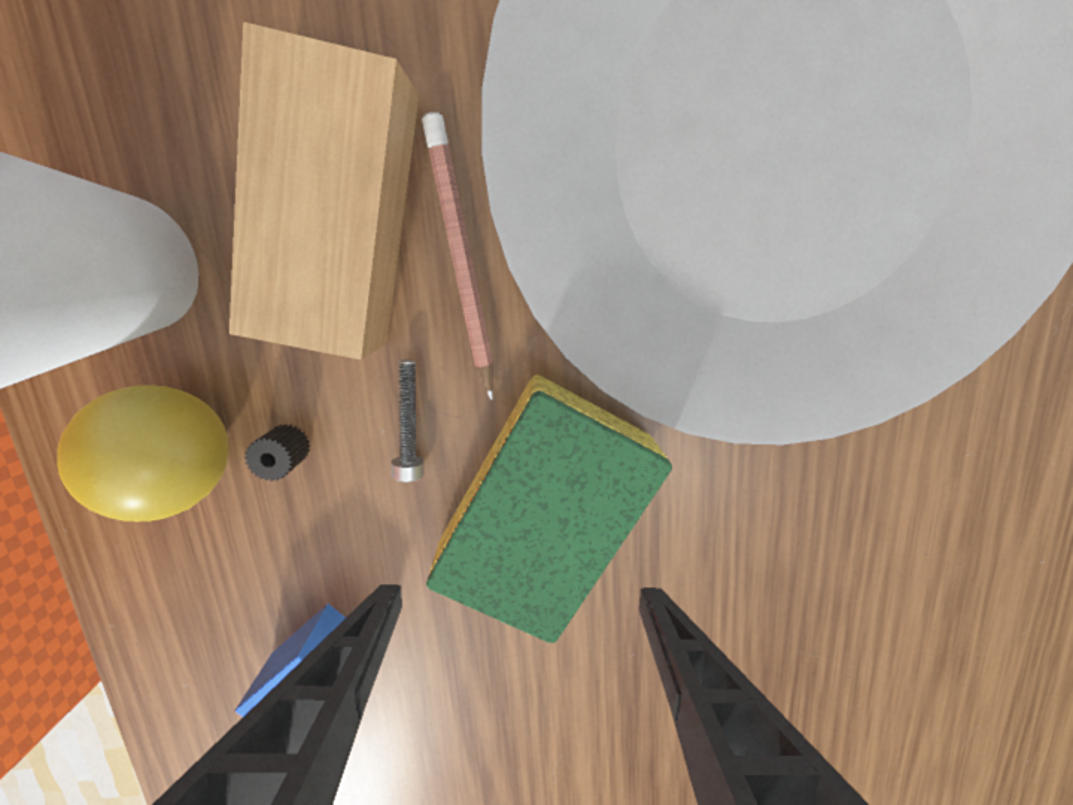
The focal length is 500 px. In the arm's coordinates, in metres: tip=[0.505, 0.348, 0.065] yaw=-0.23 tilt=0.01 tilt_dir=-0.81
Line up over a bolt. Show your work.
Bolt: pixel (407, 419)
Where the gripper would land: (523, 450)
Error right in the picture ≈ -0.053 m
Error up in the picture ≈ 0.004 m
Picture right, in the arm's axes = (cos(yaw), sin(yaw)) = (cos(-0.23), sin(-0.23)) = (0.974, -0.228)
Picture up, in the arm's axes = (-sin(yaw), cos(yaw)) = (0.228, 0.974)
Move = error right × picture right + error up × picture up = -0.053 × (0.974, -0.228) + 0.004 × (0.228, 0.974) = (-0.051, 0.016) m
New position = tip + move = (0.505, 0.348) + (-0.051, 0.016) = (0.454, 0.364) m
Distance to move = √((-0.051)² + 0.016²) = 0.053 m
Lined up before moving (within 0.02 m)? 0.053 ≥ 0.02, so no
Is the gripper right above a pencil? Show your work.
Pencil: pixel (459, 245)
Where the gripper would land: (523, 450)
Error right in the picture ≈ -0.029 m
Error up in the picture ≈ 0.080 m
Picture right, in the arm's axes = (cos(yaw), sin(yaw)) = (cos(-0.23), sin(-0.23)) = (0.974, -0.228)
Picture up, in the arm's axes = (-sin(yaw), cos(yaw)) = (0.228, 0.974)
Move = error right × picture right + error up × picture up = -0.029 × (0.974, -0.228) + 0.080 × (0.228, 0.974) = (-0.010, 0.085) m
New position = tip + move = (0.505, 0.348) + (-0.010, 0.085) = (0.495, 0.433) m
Distance to move = √((-0.010)² + 0.085²) = 0.086 m
Lined up (within 0.02 m)? 0.086 ≥ 0.02, so no
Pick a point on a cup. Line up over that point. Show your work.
Cup: pixel (82, 269)
Where the gripper would land: (523, 450)
Error right in the picture ≈ -0.136 m
Error up in the picture ≈ 0.069 m
Picture right, in the arm's axes = (cos(yaw), sin(yaw)) = (cos(-0.23), sin(-0.23)) = (0.974, -0.228)
Picture up, in the arm's axes = (-sin(yaw), cos(yaw)) = (0.228, 0.974)
Move = error right × picture right + error up × picture up = -0.136 × (0.974, -0.228) + 0.069 × (0.228, 0.974) = (-0.117, 0.098) m
New position = tip + move = (0.505, 0.348) + (-0.117, 0.098) = (0.388, 0.446) m
Distance to move = √((-0.117)² + 0.098²) = 0.153 m
Lined up before moving (within 0.02 m)? 0.153 ≥ 0.02, so no
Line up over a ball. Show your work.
Ball: pixel (142, 453)
Where the gripper would land: (523, 450)
Error right in the picture ≈ -0.143 m
Error up in the picture ≈ 0.001 m
Picture right, in the arm's axes = (cos(yaw), sin(yaw)) = (cos(-0.23), sin(-0.23)) = (0.974, -0.228)
Picture up, in the arm's axes = (-sin(yaw), cos(yaw)) = (0.228, 0.974)
Move = error right × picture right + error up × picture up = -0.143 × (0.974, -0.228) + 0.001 × (0.228, 0.974) = (-0.139, 0.034) m
New position = tip + move = (0.505, 0.348) + (-0.139, 0.034) = (0.366, 0.382) m
Distance to move = √((-0.139)² + 0.034²) = 0.143 m
Lined up before moving (within 0.02 m)? 0.143 ≥ 0.02, so no
